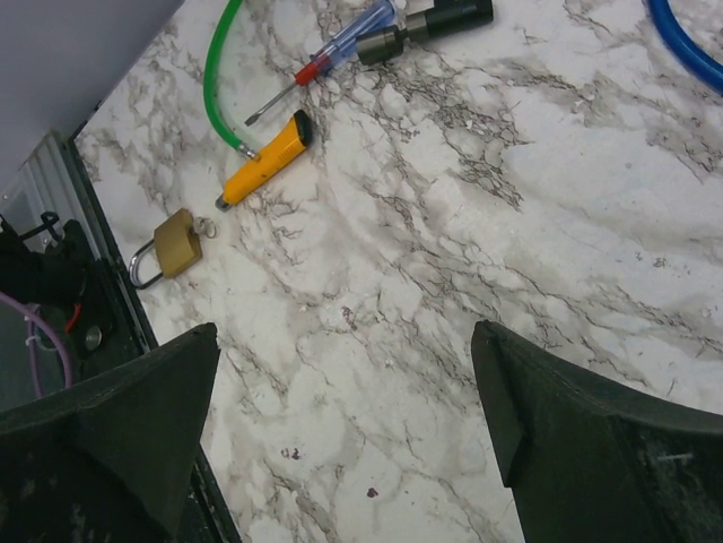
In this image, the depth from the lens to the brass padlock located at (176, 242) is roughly 497 mm.
